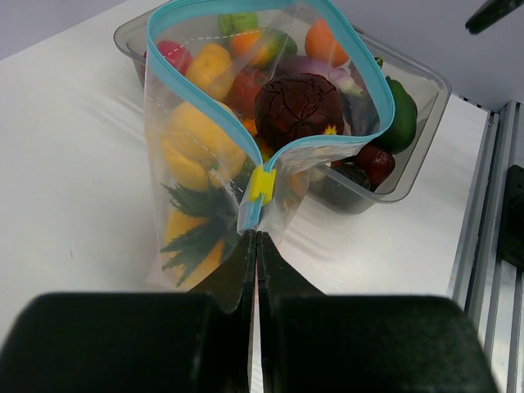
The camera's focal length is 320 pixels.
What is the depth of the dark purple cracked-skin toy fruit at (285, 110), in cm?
23.6
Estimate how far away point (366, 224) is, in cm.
42.9
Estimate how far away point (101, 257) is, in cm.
34.4
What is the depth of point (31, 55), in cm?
48.4
